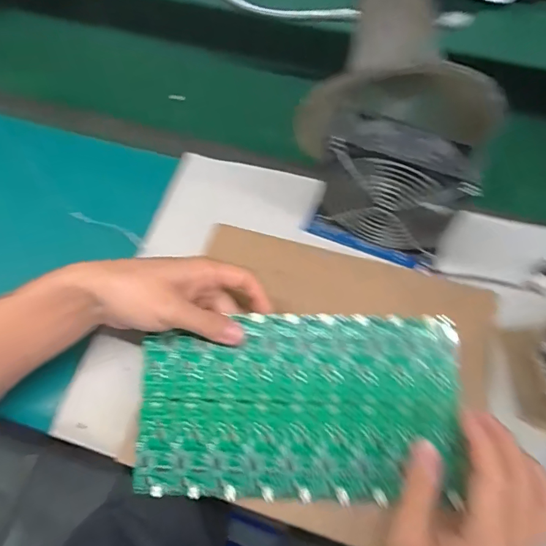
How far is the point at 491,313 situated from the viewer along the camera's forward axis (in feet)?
1.285

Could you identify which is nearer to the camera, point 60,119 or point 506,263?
point 506,263

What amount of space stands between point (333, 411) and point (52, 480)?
90.5 centimetres

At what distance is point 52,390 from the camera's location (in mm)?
379

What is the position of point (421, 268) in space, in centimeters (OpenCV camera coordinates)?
(14.7, -0.5, 41.6)

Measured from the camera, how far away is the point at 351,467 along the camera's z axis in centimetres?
32.4

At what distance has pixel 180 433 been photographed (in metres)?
0.333

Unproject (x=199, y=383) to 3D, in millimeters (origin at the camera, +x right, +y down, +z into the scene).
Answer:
(-60, 90, 342)

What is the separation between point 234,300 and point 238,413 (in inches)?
3.64

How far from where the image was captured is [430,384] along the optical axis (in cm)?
33.4

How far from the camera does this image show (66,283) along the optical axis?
324 mm

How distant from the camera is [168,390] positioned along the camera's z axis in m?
0.341

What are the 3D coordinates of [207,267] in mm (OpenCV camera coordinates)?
(-53, -5, 342)

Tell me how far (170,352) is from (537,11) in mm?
685

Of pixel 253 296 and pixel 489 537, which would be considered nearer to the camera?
pixel 489 537

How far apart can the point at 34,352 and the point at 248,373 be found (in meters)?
0.179

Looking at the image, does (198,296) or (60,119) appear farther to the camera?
(60,119)

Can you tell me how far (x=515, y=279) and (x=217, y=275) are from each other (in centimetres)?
28.6

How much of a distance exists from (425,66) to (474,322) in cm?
23.1

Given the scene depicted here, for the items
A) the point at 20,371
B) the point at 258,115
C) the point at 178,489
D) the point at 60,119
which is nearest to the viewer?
the point at 178,489

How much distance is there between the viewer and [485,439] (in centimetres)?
27.9

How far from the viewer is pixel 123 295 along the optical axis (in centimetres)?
32.4

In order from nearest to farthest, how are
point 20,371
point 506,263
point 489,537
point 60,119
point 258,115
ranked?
1. point 489,537
2. point 20,371
3. point 506,263
4. point 60,119
5. point 258,115
